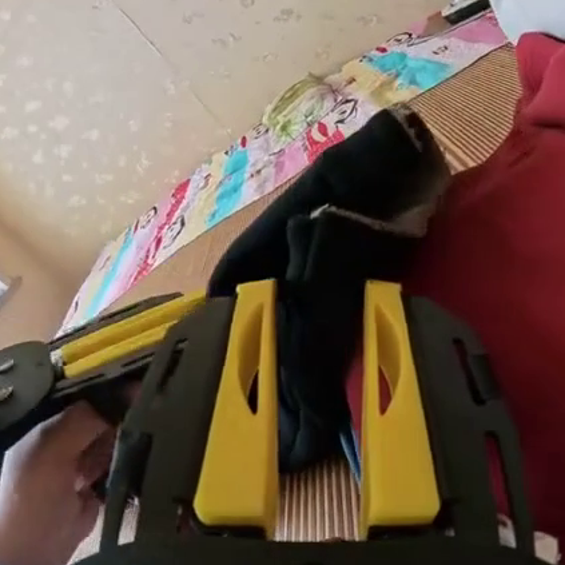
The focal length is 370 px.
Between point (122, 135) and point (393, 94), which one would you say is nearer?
point (393, 94)

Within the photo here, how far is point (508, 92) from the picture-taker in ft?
1.894

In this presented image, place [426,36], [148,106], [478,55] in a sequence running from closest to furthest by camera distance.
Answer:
[478,55] < [426,36] < [148,106]

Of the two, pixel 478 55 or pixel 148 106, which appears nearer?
pixel 478 55

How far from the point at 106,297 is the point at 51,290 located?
3.375ft

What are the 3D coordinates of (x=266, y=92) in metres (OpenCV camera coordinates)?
(-0.080, -0.835, 1.542)

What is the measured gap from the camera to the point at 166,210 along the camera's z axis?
5.353 feet

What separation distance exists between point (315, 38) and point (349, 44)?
0.144m

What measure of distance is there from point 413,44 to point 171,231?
3.577 ft

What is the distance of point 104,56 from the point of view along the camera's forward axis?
142.4 cm

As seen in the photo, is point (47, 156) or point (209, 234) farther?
point (47, 156)

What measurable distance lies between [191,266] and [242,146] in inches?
33.11

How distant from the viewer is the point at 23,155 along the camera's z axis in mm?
1688

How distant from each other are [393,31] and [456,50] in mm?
629

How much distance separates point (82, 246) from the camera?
2023mm

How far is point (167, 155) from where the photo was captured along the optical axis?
171.7 centimetres

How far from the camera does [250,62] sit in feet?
4.792

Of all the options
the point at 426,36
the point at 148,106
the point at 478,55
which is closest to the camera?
the point at 478,55

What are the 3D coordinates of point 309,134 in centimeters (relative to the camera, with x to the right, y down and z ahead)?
(7.6, -44.7, 108.1)

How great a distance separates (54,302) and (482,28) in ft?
7.886

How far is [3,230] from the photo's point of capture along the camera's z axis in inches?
74.82

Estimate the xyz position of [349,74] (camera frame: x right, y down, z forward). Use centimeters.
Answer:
(24.8, -81.2, 131.9)

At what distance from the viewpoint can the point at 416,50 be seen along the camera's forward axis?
1086mm
